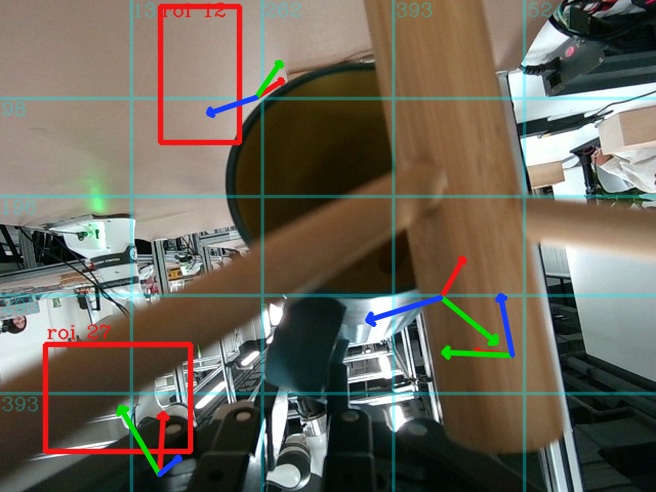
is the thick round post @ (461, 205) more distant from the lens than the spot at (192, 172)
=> No.
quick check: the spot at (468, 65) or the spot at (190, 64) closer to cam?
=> The spot at (468, 65).
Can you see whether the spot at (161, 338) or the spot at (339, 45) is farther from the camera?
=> The spot at (339, 45).
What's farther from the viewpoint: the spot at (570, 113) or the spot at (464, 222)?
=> The spot at (570, 113).
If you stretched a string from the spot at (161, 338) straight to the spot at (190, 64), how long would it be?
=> 47.0 centimetres.
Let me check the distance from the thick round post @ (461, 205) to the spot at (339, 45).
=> 46.0 centimetres.
